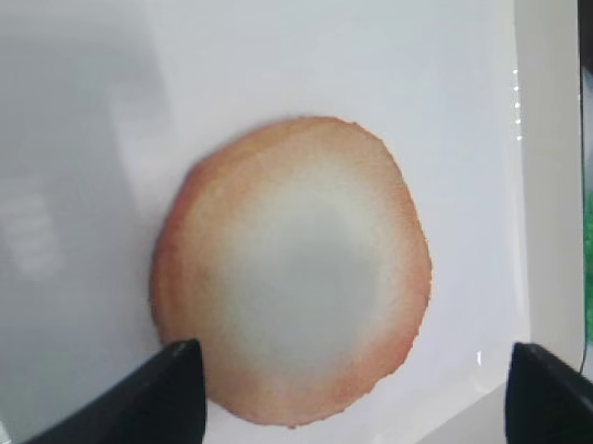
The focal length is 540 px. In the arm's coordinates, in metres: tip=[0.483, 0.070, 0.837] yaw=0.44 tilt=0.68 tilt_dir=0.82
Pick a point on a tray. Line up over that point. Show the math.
Tray: at (550, 219)
Spot straight below the gripper: (269, 321)
Offset right in the image ≈ 0.148 m
Offset up in the image ≈ 0.019 m
Image right, in the arm's axes = (cos(yaw), sin(yaw)) = (cos(0.44), sin(0.44)) = (0.905, 0.426)
Image up, in the arm's axes = (-sin(yaw), cos(yaw)) = (-0.426, 0.905)
Move = offset right × image right + offset up × image up = 0.148 × (0.905, 0.426) + 0.019 × (-0.426, 0.905) = (0.126, 0.080) m
Target = tip + move = (0.483, 0.070) + (0.126, 0.080) = (0.609, 0.150) m
Length of the move = √(0.126² + 0.080²) = 0.149 m
Lined up to begin with (within 0.02 m)? 0.149 ≥ 0.02, so no
